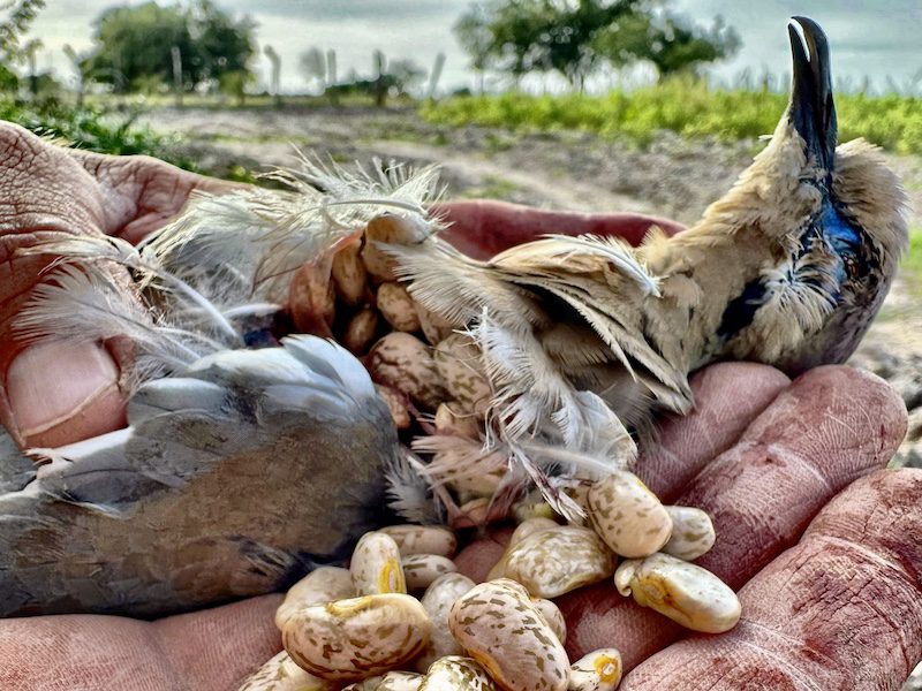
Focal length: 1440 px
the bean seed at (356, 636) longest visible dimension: 13 mm
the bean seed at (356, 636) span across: 7 mm
